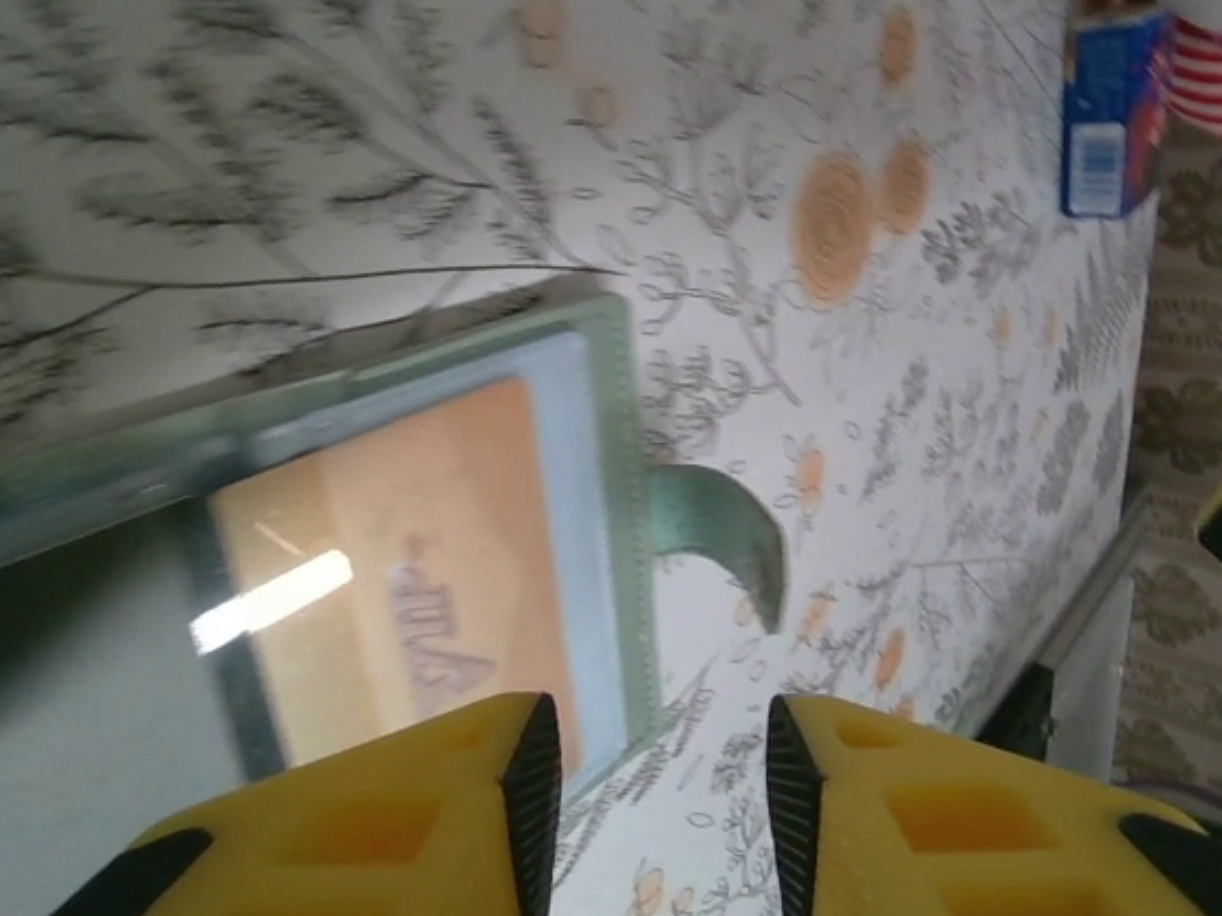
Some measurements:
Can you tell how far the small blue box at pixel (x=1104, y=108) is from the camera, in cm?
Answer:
32.5 centimeters
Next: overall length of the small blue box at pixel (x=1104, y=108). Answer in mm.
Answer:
76 millimeters
